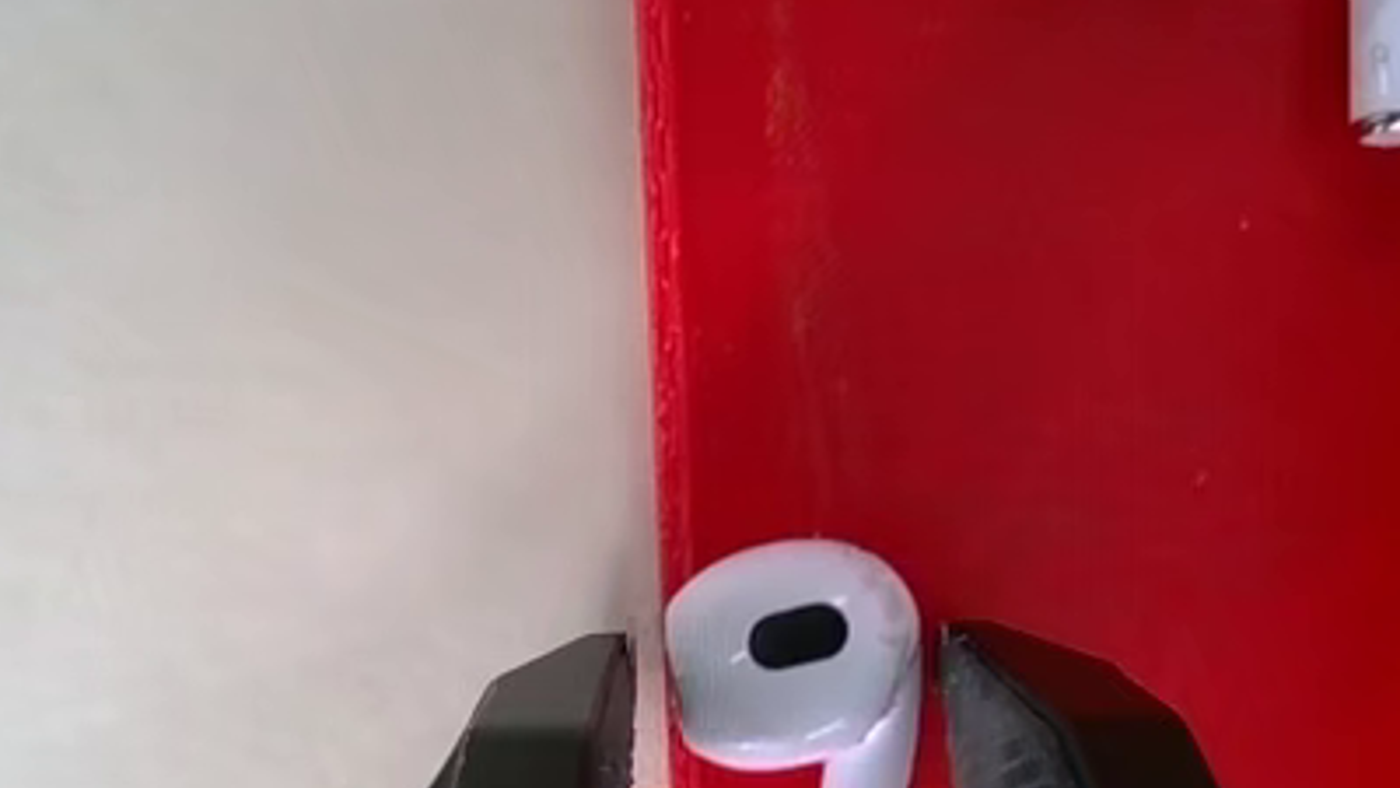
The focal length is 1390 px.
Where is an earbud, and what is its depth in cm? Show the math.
Pixel: (796, 632)
Edges: (694, 747), (915, 747)
Size in pixels = 915 - 694 = 221 px
True size ≈ 1.6 cm
Distance = focal length · true size / size in pixels = 1390 · 1.6 / 221 = 10.1 cm
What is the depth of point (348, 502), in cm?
10.1
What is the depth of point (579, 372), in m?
0.100
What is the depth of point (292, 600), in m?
0.102
